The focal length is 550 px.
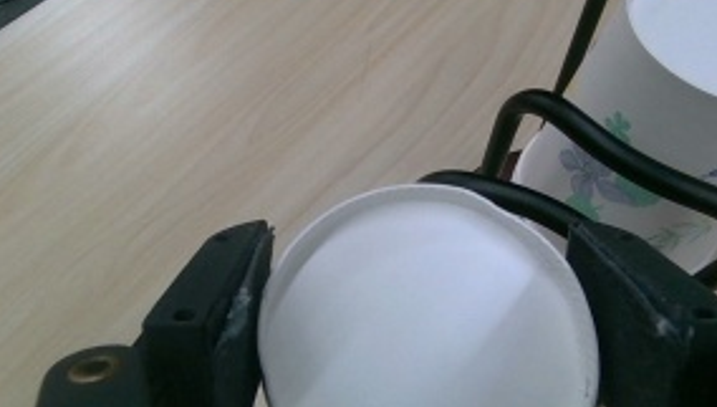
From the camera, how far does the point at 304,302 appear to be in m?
0.085

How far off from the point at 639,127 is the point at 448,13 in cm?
22.0

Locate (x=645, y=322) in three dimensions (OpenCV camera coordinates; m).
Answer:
(0.040, 0.016, 0.074)

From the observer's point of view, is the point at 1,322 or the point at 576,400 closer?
the point at 576,400

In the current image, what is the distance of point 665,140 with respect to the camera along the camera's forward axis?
0.130m

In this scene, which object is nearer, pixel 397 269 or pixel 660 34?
pixel 397 269

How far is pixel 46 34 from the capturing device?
333 millimetres

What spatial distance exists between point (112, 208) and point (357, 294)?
222mm

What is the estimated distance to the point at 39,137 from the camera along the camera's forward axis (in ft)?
0.965

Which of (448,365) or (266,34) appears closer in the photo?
(448,365)

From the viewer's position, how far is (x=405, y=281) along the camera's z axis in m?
0.086

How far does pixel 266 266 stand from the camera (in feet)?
0.307

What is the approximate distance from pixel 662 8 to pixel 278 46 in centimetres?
22.9

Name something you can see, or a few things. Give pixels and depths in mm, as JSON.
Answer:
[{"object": "top cup", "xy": [427, 347], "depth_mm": 81}]

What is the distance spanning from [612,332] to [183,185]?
0.766 ft

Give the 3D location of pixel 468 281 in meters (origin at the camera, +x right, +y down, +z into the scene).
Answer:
(0.017, 0.012, 0.085)

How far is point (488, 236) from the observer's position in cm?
8.9

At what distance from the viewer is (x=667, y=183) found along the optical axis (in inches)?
4.56
